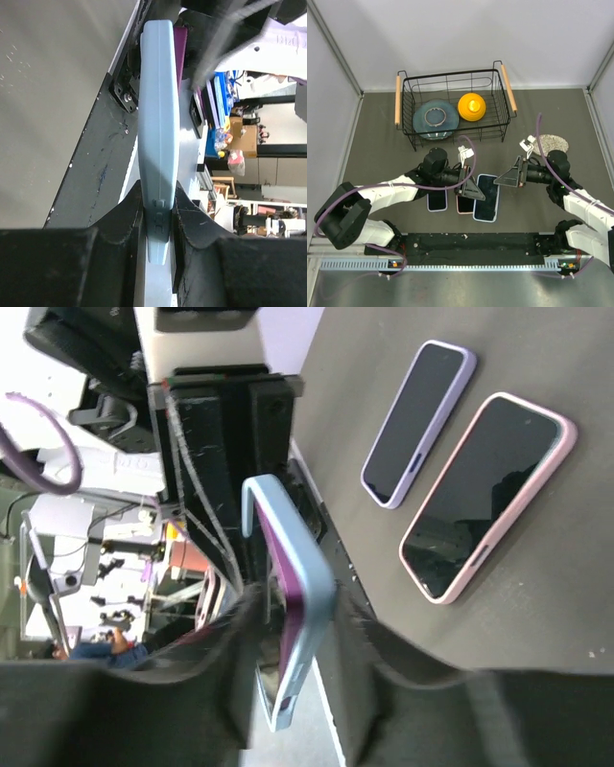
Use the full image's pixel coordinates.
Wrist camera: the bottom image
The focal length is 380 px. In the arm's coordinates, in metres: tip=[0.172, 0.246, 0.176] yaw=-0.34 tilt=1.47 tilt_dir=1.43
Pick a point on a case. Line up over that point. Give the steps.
Case: at (309, 580)
Going straight down, the gripper lands at: (550, 634)
Offset right in the picture ≈ 0.023 m (measured parallel to the ground, though from here the point appears left of the landing spot)
Offset up in the picture ≈ -0.004 m
Picture right, in the arm's axes = (cos(yaw), sin(yaw)) = (cos(-0.34), sin(-0.34)) = (0.943, -0.333)
Picture up, in the arm's axes = (-sin(yaw), cos(yaw)) = (0.333, 0.943)
Move = offset right × picture right + offset up × picture up = 0.023 × (0.943, -0.333) + (-0.004) × (0.333, 0.943) = (0.020, -0.011) m
Goal = tip + move = (0.172, 0.246) + (0.020, -0.011) = (0.192, 0.235) m
Distance to move = √(0.020² + (-0.011)²) = 0.023 m
Already lined up (within 0.02 m)? 0.023 ≥ 0.02, so no
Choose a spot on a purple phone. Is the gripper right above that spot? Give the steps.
Purple phone: at (291, 629)
Going straight down, the gripper lands at: (550, 634)
Offset right in the picture ≈ -0.001 m
Offset up in the picture ≈ -0.015 m
Picture right, in the arm's axes = (cos(yaw), sin(yaw)) = (cos(-0.34), sin(-0.34)) = (0.943, -0.333)
Picture up, in the arm's axes = (-sin(yaw), cos(yaw)) = (0.333, 0.943)
Move = offset right × picture right + offset up × picture up = -0.001 × (0.943, -0.333) + (-0.015) × (0.333, 0.943) = (-0.006, -0.014) m
Goal = tip + move = (0.172, 0.246) + (-0.006, -0.014) = (0.166, 0.232) m
Distance to move = √((-0.006)² + (-0.014)²) = 0.015 m
Lined up (within 0.02 m)? 0.015 < 0.02, so yes
